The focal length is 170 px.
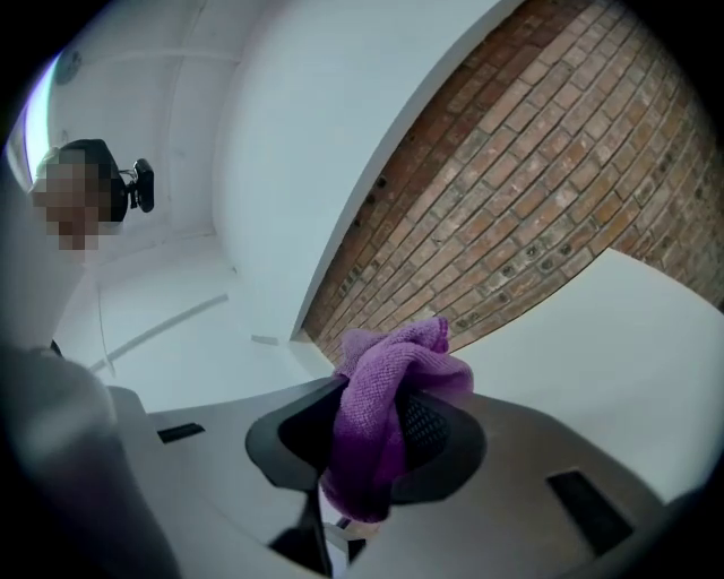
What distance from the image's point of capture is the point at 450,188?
1.481 feet

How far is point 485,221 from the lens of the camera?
43.1 cm

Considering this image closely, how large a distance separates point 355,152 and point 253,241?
93.2cm

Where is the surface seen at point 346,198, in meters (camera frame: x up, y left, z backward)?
(0.307, 0.062, -0.509)

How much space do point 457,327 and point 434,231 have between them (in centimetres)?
37.3

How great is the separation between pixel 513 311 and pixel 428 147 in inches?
23.83

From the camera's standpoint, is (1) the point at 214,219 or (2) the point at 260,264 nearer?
(2) the point at 260,264

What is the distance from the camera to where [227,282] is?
141.1cm

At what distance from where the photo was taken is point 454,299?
0.58 metres

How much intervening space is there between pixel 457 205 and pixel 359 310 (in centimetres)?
65.5

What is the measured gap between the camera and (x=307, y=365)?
1.31 metres

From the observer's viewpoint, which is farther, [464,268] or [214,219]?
[214,219]

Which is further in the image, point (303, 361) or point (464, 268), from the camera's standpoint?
point (303, 361)

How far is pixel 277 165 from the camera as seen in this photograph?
62.1cm

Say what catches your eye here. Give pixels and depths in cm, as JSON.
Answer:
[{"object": "nubby cloth", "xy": [385, 408], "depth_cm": 7.6}]

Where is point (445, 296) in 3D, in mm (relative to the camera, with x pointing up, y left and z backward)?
(-14, -294, -601)

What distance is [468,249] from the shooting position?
492mm

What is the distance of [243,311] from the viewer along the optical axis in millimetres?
1353
